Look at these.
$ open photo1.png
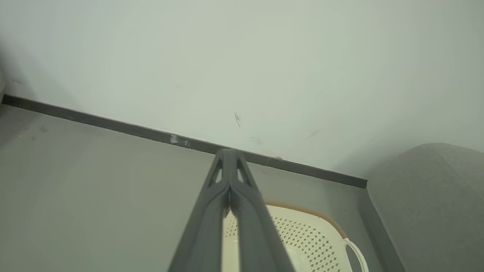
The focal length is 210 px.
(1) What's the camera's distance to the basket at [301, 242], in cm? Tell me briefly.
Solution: I'd say 54.0 cm.
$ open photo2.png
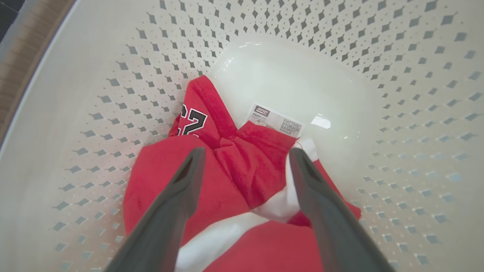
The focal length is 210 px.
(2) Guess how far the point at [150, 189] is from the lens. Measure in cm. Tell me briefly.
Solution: 19.1 cm.
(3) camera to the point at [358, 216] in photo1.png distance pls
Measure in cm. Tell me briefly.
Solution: Maybe 71.0 cm.
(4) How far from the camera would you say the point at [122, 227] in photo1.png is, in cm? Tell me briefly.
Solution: 48.9 cm from the camera.
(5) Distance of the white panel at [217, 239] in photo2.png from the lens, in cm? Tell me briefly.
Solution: Approximately 16.5 cm.
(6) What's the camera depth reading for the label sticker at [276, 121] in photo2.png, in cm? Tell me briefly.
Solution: Roughly 23.0 cm.
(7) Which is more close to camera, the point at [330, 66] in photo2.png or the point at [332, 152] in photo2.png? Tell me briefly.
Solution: That would be the point at [330, 66] in photo2.png.
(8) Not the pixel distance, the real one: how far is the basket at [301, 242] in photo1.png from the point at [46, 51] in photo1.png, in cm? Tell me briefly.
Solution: It comes to 89.1 cm.
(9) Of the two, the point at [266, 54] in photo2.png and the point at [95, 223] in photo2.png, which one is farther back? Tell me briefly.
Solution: I'd go with the point at [266, 54] in photo2.png.
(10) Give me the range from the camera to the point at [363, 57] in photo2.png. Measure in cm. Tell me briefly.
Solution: Close to 15.8 cm.
